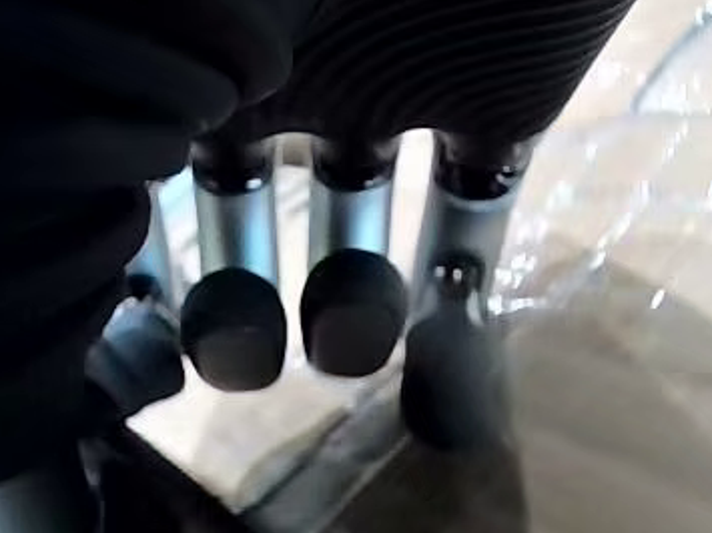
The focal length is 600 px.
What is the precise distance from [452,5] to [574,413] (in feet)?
0.254

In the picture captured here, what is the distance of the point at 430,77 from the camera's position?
85 mm

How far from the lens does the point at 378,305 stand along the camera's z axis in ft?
0.352

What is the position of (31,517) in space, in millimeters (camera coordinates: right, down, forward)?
(-45, 35, 75)

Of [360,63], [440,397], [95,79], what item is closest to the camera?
[95,79]

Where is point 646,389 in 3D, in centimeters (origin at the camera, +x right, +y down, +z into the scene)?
(5.1, 2.3, 11.6)

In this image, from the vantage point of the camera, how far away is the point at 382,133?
0.323 feet

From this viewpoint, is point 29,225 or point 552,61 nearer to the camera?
point 29,225

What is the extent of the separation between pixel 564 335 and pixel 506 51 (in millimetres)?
71

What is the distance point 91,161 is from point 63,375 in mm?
25

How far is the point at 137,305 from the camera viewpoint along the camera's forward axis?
11.2 cm

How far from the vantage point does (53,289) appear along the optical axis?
0.054 m

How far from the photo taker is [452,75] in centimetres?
8.5

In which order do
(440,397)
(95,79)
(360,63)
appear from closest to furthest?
(95,79) → (360,63) → (440,397)

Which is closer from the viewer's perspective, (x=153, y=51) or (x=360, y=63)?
(x=153, y=51)

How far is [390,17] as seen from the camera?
0.076 m

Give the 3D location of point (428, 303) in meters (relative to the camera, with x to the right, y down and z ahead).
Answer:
(0.013, 0.007, 0.118)

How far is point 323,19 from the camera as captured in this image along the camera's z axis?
7.3cm

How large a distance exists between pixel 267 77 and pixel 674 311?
0.096 m

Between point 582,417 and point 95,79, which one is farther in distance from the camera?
point 582,417

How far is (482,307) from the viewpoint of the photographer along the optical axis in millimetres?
116

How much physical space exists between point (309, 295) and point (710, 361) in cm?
7.0
